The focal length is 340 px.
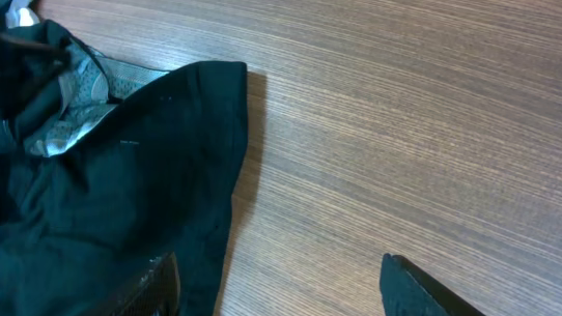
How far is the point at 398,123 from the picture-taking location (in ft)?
1.02

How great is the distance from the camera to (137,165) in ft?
1.22

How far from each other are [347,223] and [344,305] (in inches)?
2.87

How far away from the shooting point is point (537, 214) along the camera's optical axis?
27.2cm

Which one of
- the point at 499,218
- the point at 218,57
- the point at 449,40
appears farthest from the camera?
the point at 218,57

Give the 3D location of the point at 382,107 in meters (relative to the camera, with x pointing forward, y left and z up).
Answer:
(0.318, -0.097, 0.049)

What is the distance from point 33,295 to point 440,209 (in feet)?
1.41

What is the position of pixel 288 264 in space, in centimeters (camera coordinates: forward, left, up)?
(32.6, -0.8, -10.2)

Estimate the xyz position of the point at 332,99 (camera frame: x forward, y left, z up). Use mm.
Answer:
(333, -51, 58)

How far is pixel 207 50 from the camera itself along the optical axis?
0.38 meters

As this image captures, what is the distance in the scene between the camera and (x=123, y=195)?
373 millimetres

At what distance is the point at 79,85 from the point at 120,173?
10.4 cm

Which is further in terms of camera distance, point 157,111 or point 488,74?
point 157,111

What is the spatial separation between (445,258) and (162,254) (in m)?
0.27

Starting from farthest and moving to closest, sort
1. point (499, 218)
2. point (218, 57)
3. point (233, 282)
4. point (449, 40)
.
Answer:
1. point (218, 57)
2. point (233, 282)
3. point (449, 40)
4. point (499, 218)

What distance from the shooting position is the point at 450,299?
0.07m

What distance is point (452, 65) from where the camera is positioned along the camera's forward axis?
0.30 meters

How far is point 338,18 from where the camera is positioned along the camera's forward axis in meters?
0.34

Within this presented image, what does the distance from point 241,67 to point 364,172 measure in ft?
0.52

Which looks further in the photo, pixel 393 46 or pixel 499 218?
pixel 393 46

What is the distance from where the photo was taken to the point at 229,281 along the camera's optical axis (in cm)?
34.1

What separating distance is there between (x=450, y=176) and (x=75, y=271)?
1.283 feet
